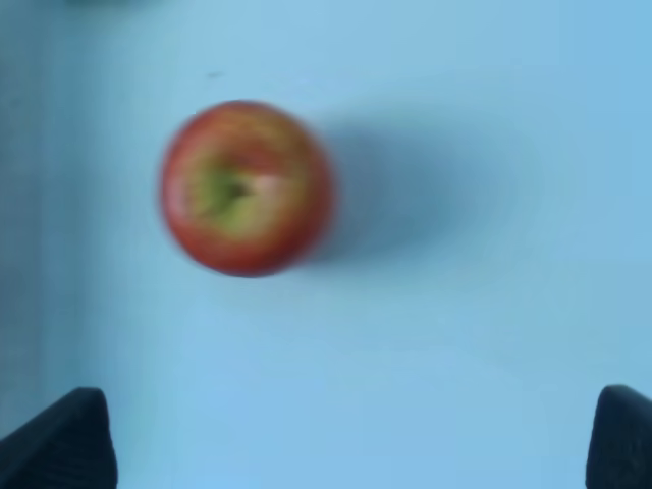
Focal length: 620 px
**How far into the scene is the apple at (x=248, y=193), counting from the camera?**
27.1 cm

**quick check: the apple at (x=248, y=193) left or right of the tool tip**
left

